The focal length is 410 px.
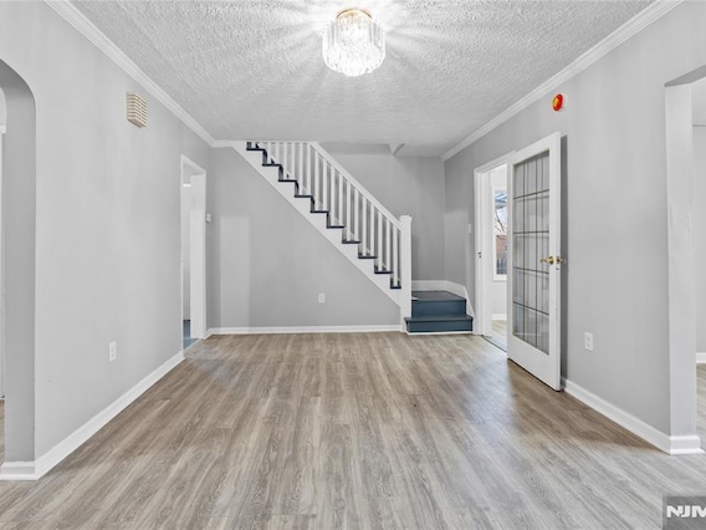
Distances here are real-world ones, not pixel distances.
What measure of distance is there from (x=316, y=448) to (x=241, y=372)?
1.71m

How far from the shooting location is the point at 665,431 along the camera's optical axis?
7.86 feet

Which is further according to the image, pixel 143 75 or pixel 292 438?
pixel 143 75

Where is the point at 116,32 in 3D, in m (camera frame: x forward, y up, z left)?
(2.62, 1.49, 1.52)

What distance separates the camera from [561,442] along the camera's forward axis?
248 centimetres

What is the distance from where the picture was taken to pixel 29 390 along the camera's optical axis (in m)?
2.06

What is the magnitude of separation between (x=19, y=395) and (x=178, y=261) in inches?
87.8

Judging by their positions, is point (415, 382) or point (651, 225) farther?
point (415, 382)

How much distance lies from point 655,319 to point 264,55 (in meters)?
3.06

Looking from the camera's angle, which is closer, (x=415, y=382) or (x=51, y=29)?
(x=51, y=29)

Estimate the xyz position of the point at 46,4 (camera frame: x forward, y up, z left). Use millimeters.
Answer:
(2170, 1390, 1637)

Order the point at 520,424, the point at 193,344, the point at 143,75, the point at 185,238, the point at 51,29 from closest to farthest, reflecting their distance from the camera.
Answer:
the point at 51,29, the point at 520,424, the point at 143,75, the point at 193,344, the point at 185,238

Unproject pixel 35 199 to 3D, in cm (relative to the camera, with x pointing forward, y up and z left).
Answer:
(208, 33, 163)

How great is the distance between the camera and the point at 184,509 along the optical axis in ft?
5.96

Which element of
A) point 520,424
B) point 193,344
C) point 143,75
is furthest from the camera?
point 193,344

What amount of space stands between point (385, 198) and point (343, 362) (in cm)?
340

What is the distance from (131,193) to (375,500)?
272cm

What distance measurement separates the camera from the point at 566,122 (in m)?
3.29

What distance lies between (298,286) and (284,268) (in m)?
0.33

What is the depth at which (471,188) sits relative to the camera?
5.45 m

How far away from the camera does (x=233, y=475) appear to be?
82.2 inches

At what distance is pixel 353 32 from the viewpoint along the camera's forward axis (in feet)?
7.63

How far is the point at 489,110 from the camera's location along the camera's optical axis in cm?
418
